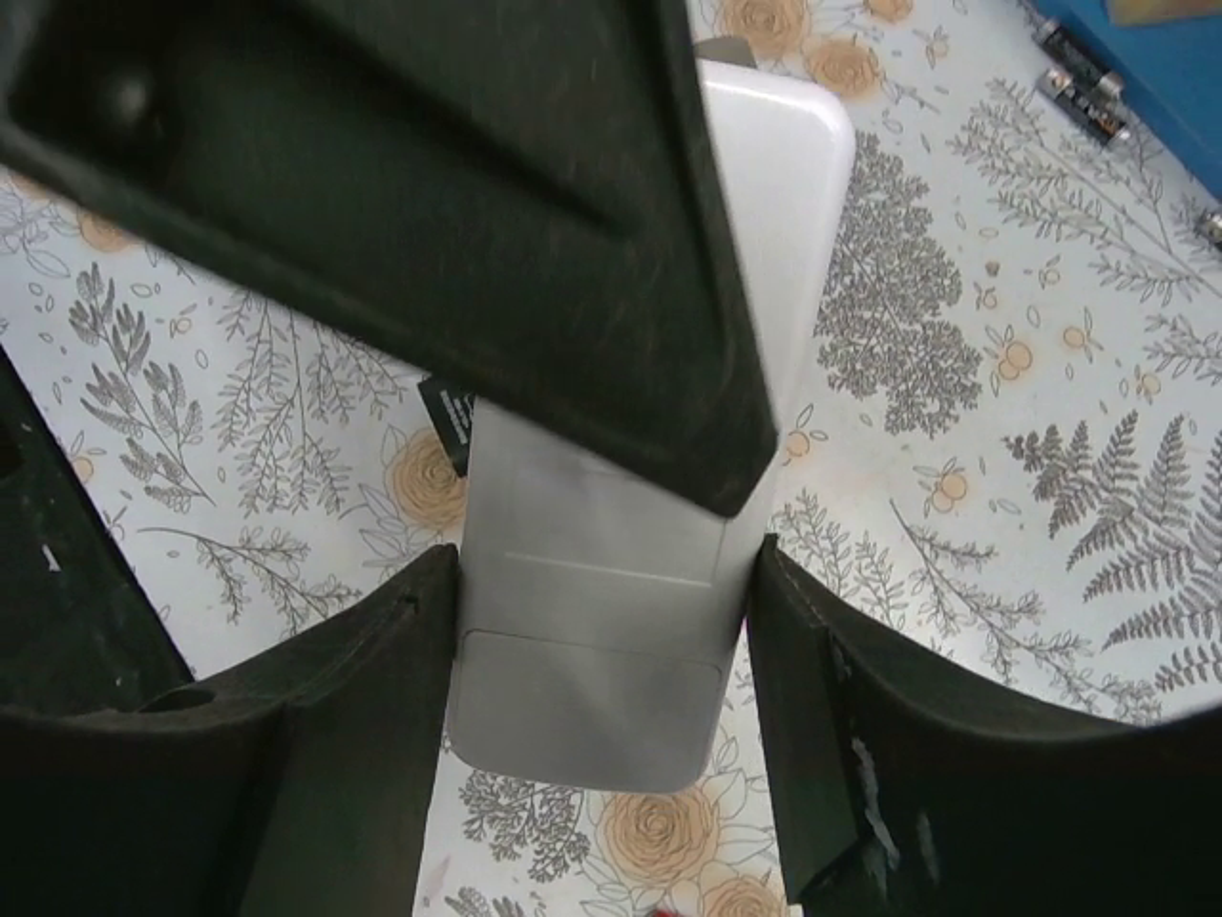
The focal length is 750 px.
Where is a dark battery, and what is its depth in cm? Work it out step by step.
Position in the image: (1083, 109)
Edges: (1045, 75), (1123, 142)
Apparent size = sqrt((1123 - 1045)^2 + (142 - 75)^2) = 103 px
True size: about 4.2 cm
Depth = focal length * true size / apparent size = 750 * 4.2 / 103 = 30.6 cm
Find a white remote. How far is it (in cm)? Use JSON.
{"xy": [604, 587], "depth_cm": 13.5}
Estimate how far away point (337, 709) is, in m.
0.079
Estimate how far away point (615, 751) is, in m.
0.145
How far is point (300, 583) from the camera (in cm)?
27.5
